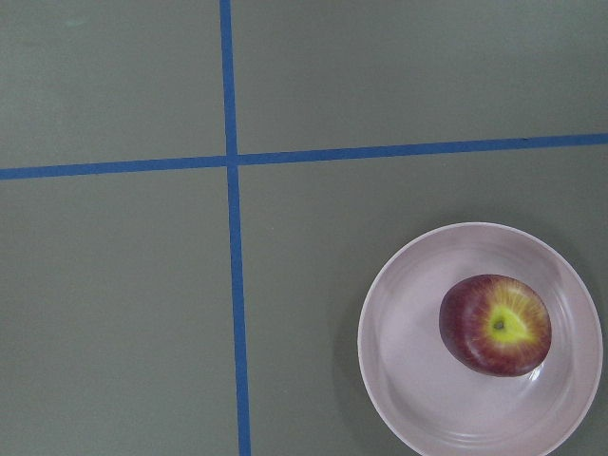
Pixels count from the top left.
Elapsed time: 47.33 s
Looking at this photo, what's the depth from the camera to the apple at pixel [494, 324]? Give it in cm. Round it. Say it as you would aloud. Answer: thirty-two centimetres
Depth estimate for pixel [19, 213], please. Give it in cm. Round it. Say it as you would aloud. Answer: forty centimetres
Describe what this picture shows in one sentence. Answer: A dark red fruit that looks like an apple sits on a pale pink plate, on a grey surface marked with crossing blue lines.
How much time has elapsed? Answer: The elapsed time is 47.33 s.
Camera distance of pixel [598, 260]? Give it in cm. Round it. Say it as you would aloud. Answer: thirty-nine centimetres
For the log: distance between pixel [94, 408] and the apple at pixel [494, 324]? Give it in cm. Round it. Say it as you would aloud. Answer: thirty-four centimetres
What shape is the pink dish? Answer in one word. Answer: Round
